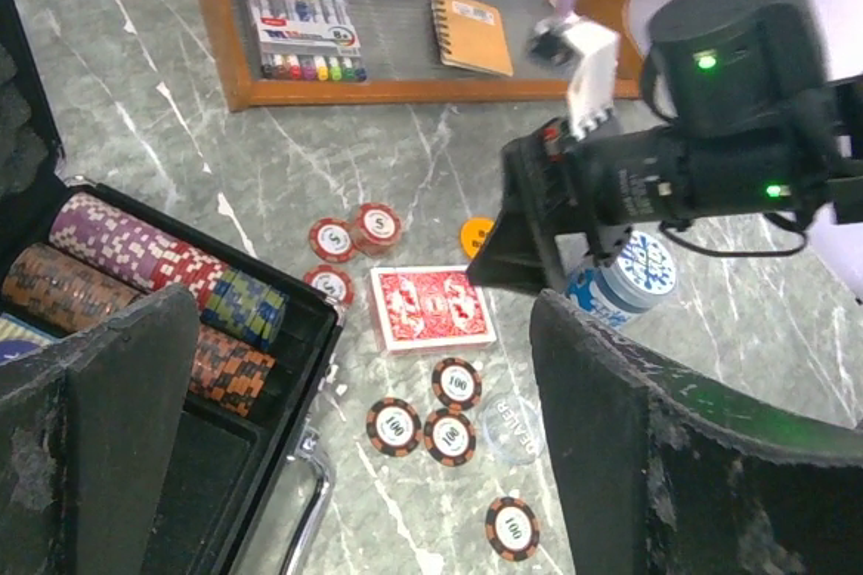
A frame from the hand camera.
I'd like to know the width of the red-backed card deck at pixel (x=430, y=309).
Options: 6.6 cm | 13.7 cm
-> 6.6 cm
